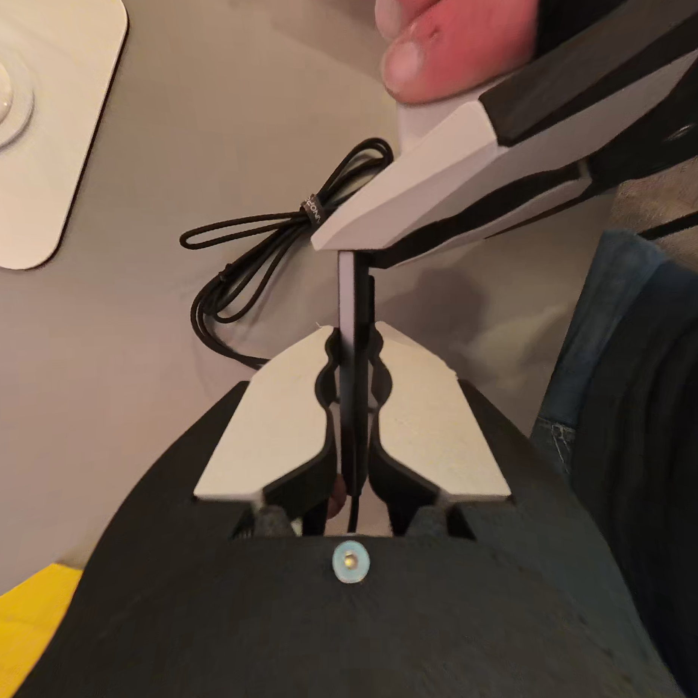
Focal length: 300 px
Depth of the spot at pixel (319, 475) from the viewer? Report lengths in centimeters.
It's about 7.0 cm away.
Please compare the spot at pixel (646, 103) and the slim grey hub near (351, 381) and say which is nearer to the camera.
The spot at pixel (646, 103) sits closer.
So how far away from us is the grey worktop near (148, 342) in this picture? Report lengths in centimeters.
Roughly 23.9 cm.
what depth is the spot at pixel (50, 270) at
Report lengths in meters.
Roughly 0.235 m.
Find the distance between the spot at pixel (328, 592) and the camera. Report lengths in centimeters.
Maybe 4.5 cm.
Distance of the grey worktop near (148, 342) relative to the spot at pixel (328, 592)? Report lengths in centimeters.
About 25.0 cm apart.
